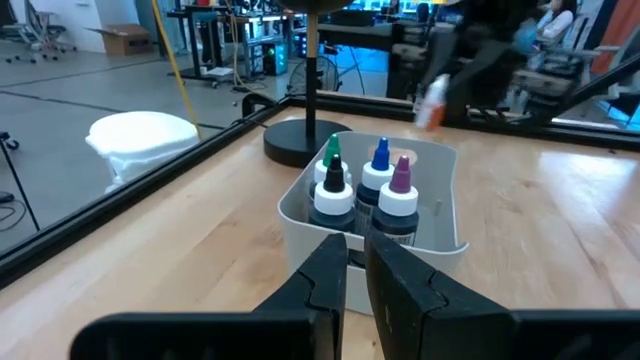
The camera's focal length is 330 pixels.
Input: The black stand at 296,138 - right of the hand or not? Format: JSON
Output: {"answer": false}
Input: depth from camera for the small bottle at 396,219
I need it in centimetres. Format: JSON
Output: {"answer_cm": 23.3}
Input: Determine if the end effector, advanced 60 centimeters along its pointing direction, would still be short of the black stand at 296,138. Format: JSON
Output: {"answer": false}
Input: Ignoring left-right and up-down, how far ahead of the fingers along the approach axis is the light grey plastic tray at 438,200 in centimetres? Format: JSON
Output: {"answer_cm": 23.7}
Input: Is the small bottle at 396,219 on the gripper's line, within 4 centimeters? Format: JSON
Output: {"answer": false}
